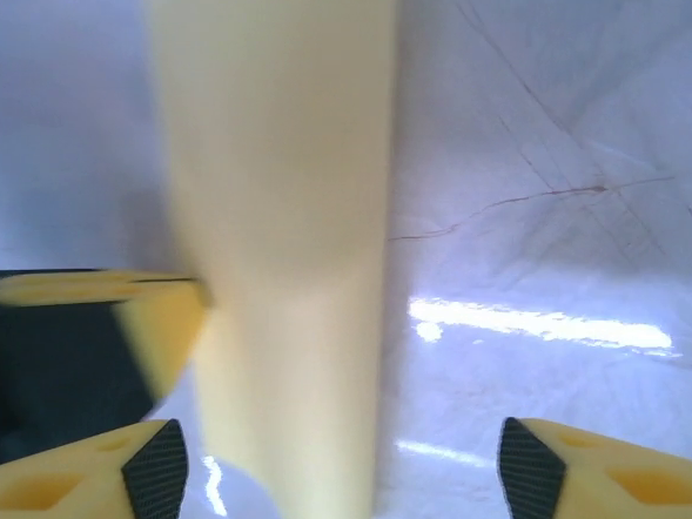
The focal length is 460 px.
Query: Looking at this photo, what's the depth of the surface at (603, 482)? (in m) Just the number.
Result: 0.065
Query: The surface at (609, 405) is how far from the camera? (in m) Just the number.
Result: 0.130
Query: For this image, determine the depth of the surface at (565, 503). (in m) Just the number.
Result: 0.068
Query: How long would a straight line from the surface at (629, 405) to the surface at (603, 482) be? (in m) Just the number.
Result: 0.076
